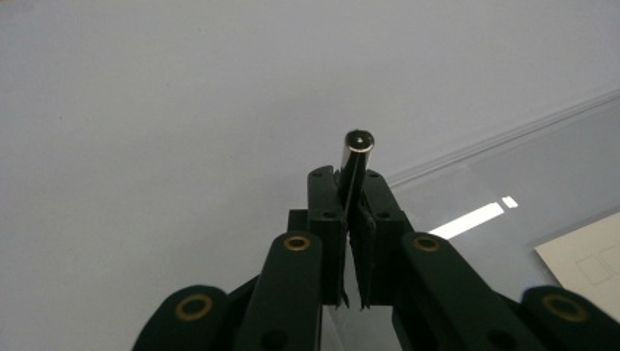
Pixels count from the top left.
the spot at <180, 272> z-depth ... 0.121 metres
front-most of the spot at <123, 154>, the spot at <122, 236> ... the spot at <122, 236>
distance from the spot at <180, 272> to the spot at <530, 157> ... 0.155 metres
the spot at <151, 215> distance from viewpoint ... 0.134 metres
